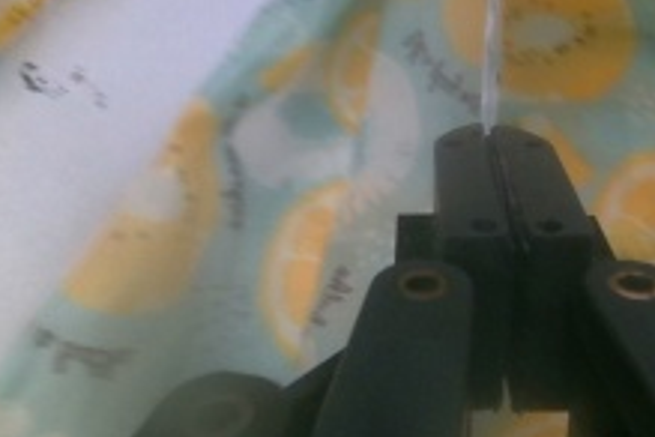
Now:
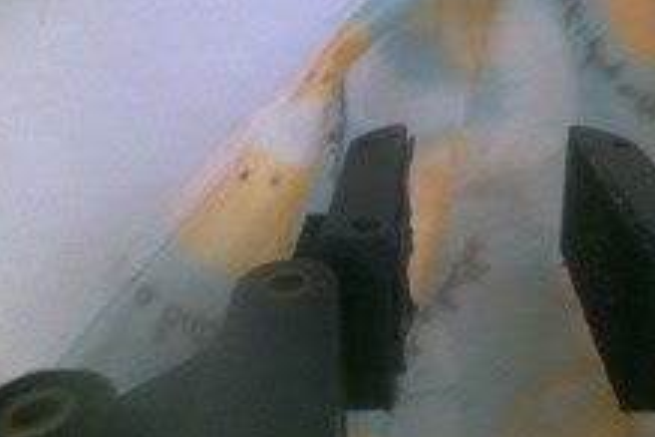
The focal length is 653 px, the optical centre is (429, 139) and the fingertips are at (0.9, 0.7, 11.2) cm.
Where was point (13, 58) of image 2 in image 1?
out of view
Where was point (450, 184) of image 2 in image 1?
[334, 222]
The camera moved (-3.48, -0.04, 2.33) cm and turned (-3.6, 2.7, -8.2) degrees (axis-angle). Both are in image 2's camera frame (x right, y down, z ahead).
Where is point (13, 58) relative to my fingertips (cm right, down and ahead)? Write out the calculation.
Same point in image 1: out of view, so can't triangulate
Estimated depth ≈ 13.9 cm
Right of the camera ≈ -9.0 cm
Down from the camera ≈ -1.8 cm
From the fingertips = (right, down, depth) − fingertips = (-9.0, -1.8, 13.9) − (0.9, 0.7, 11.2) = (-9.9, -2.5, 2.7) cm
Would closing now pinch that exact spot? no
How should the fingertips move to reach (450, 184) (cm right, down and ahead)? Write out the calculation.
Same point in image 1: (334, 222)
Lens distortion: small
Without the rotation = (334, 222) rotated by (3.6, -2.7, 8.2) degrees = (295, 165)
Shift in x = 295 − 450 = -155 px
Pixels from centre = 295 − 429 = -134 px
Depth = (focal length × move right − pixels from centre × move ahead) ÷ shift = (653 × (-3.48) − (-134) × 2.33) ÷ (-155) = (-2272.44 − (-312.22)) ÷ (-155) = -1960.22 ÷ (-155) = 12.6 cm
Right of the camera = (x − centre x) × depth ÷ focal length = (450 − 429) × 12.6 ÷ 653 = 0.4 cm
Down from the camera = (y − centre y) × depth ÷ focal length = (184 − 139) × 12.6 ÷ 653 = 0.9 cm
From the fingertips = (right, down, depth) − fingertips = (0.4, 0.9, 12.6) − (0.9, 0.7, 11.2) = (-0.5, 0.2, 1.4) cm
Would closing now pinch that exact spot? maybe
